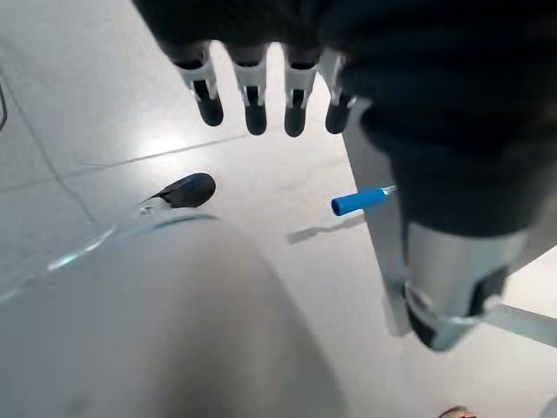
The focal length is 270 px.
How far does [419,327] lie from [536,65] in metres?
0.079

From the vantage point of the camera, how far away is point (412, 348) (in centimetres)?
79.0

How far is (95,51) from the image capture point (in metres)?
0.580

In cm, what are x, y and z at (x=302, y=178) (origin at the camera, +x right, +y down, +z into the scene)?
(5.3, -11.7, 71.9)

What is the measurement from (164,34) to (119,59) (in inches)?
26.55

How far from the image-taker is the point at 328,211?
2.419 feet

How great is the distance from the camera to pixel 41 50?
1.802 ft

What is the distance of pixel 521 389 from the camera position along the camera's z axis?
91.0cm

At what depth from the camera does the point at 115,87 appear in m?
0.586

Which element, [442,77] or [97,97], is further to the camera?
[97,97]

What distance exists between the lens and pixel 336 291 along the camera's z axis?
72.2 centimetres

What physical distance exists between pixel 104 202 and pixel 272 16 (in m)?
0.614

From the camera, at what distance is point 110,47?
59.0 centimetres

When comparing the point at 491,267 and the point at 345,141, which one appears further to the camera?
the point at 345,141

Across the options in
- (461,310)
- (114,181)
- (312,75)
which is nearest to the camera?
(461,310)

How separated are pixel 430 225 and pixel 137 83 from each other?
708 millimetres

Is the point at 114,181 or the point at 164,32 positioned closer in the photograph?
the point at 164,32

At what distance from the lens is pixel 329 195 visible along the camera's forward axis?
29.26 inches

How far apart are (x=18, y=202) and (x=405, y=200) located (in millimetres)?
698

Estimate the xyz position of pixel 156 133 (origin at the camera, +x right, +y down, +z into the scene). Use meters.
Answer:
(-0.279, -0.197, 0.603)

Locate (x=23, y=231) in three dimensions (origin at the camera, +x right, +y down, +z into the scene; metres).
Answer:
(-0.492, 0.017, 0.514)

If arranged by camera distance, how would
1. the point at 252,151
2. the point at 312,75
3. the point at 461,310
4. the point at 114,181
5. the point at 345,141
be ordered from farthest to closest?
the point at 345,141 > the point at 252,151 > the point at 114,181 > the point at 312,75 > the point at 461,310

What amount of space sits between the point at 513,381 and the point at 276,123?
1147 mm
